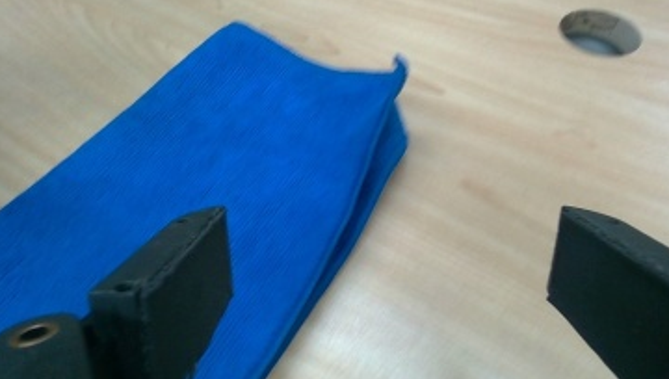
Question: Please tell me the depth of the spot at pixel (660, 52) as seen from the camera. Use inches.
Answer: 9.4 in

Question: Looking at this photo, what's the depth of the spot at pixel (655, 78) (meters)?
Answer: 0.226 m

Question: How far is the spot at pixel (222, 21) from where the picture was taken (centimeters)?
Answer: 28.3 cm

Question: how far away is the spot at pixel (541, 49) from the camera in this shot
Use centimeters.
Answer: 24.7 cm

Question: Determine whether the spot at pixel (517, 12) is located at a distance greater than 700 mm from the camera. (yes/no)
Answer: no

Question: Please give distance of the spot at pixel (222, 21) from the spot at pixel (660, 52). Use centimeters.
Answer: 28.3 cm

